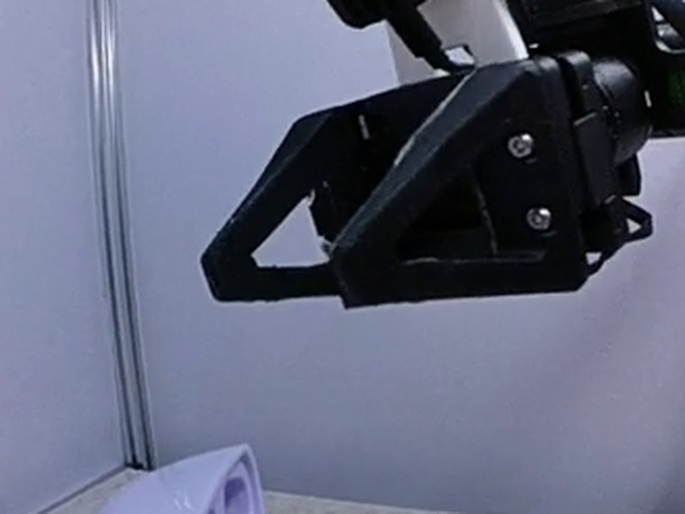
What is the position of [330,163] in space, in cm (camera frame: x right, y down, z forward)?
(-0.4, -3.0, 23.3)

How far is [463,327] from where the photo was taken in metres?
0.793

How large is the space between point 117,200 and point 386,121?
2.523 feet

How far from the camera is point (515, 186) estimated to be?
0.203 meters

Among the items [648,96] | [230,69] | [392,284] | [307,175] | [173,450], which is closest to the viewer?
[392,284]

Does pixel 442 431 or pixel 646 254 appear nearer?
pixel 646 254

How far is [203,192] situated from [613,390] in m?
0.535

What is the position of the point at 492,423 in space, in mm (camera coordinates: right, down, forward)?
(167, 183, 790)

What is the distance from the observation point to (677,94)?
29.3cm

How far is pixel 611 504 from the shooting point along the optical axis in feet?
2.446

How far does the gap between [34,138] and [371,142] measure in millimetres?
700

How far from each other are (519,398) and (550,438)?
5.7 cm

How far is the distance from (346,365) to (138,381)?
31.2cm

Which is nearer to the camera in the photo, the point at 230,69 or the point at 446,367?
the point at 446,367

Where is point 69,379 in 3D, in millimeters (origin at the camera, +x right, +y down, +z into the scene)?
(-341, 150, 869)

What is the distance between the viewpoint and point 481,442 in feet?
2.614

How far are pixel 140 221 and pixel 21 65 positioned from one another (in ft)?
0.851

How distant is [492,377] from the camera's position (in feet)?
2.576

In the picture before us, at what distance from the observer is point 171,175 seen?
0.917 m

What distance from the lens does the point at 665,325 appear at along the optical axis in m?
0.707

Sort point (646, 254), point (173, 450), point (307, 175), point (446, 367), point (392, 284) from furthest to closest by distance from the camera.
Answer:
point (173, 450), point (446, 367), point (646, 254), point (307, 175), point (392, 284)

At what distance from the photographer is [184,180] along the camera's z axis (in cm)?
91.0

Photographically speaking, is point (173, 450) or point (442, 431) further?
point (173, 450)
